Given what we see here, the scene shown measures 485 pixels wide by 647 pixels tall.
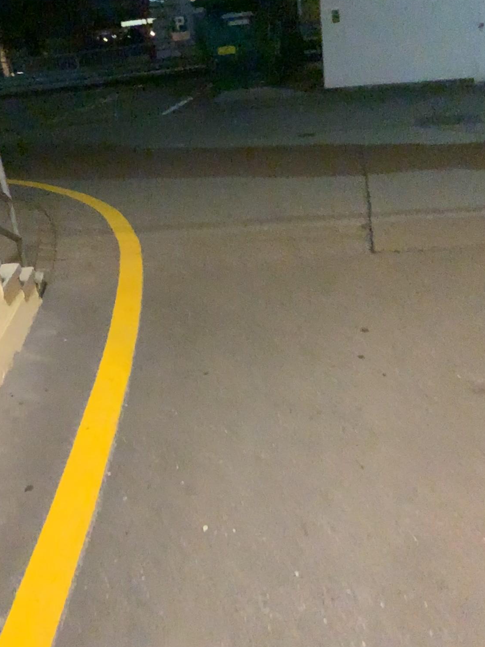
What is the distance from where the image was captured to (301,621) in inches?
70.3

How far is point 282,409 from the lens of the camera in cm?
271

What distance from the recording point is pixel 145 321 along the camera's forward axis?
11.9 feet

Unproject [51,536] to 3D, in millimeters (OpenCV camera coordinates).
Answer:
(-592, 657, 2161)

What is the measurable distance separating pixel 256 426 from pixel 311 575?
77cm

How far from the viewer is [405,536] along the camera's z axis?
202 cm

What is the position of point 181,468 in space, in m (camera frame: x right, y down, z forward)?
(-0.21, 0.50, 2.42)

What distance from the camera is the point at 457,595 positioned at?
1.82m

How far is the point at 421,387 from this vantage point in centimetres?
276

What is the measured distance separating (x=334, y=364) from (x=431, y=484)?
2.85 feet

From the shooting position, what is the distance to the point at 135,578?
1968 mm

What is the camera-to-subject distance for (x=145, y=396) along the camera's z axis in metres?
2.91

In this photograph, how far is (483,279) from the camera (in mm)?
3674

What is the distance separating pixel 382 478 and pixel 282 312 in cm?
142

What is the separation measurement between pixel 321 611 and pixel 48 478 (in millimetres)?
1100

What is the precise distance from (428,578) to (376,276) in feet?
7.35

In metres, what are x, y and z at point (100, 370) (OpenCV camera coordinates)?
(-0.65, 0.22, 3.16)
